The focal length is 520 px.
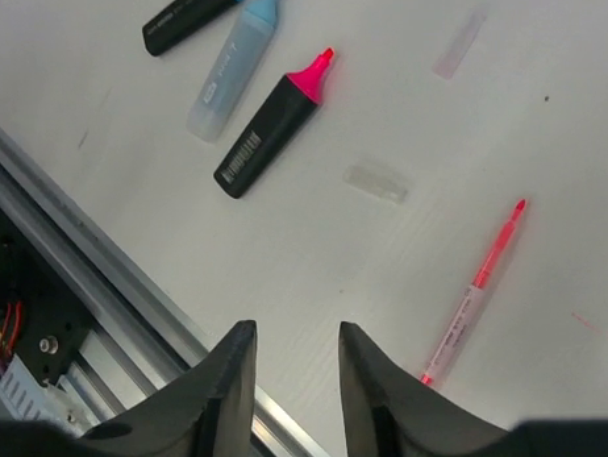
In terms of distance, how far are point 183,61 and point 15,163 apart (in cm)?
20.0

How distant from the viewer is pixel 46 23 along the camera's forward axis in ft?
1.391

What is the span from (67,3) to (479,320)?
15.21 inches

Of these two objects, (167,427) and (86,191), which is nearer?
(167,427)

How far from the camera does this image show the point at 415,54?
0.896ft

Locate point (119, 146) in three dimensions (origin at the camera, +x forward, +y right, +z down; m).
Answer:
(0.370, -0.131, -0.057)

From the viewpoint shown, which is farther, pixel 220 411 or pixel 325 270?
pixel 325 270

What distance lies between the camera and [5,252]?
0.385 meters

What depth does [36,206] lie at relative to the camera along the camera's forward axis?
16.74 inches

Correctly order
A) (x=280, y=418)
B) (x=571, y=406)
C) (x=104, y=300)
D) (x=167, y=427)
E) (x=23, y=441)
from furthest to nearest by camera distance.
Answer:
(x=104, y=300) → (x=280, y=418) → (x=571, y=406) → (x=167, y=427) → (x=23, y=441)

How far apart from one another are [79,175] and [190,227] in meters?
0.117

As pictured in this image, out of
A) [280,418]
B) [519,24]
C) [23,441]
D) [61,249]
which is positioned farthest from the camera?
[61,249]

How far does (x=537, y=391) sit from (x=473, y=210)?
0.291 ft

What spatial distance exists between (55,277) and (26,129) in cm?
13.1

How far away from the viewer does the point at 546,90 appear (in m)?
0.241

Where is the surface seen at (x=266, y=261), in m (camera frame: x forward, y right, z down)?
(0.302, -0.022, 0.020)

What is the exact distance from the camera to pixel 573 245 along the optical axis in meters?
0.228

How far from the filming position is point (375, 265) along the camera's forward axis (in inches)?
10.62

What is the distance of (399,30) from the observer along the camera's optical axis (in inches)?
10.96

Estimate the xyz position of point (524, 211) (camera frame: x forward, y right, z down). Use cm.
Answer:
(23.9, 10.2, -0.8)

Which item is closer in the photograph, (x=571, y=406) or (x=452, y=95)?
(x=571, y=406)

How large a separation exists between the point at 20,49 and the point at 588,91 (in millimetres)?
426

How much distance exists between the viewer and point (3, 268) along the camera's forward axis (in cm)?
37.8
